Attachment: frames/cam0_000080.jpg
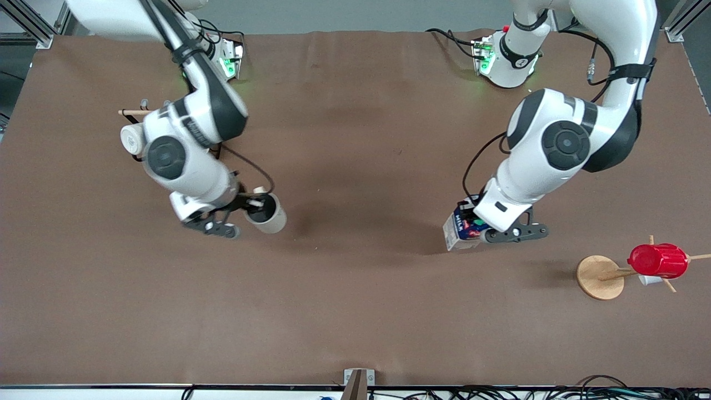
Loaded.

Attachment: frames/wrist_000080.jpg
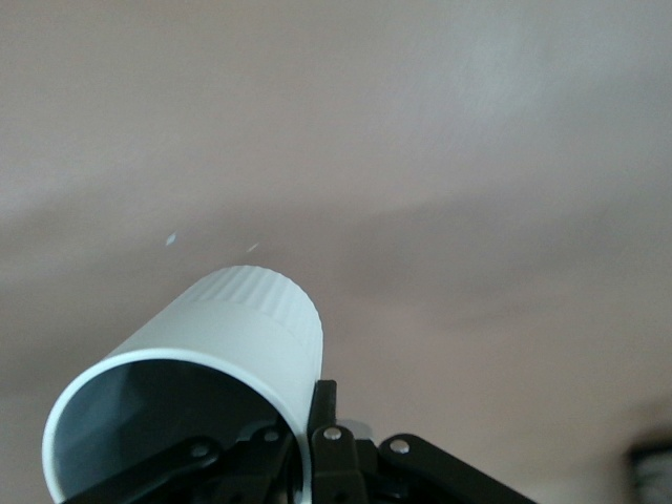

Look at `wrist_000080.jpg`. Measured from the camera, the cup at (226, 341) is 13 centimetres away.
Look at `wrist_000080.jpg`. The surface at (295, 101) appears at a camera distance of 31 centimetres.
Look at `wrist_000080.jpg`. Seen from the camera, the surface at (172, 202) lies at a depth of 33 centimetres.
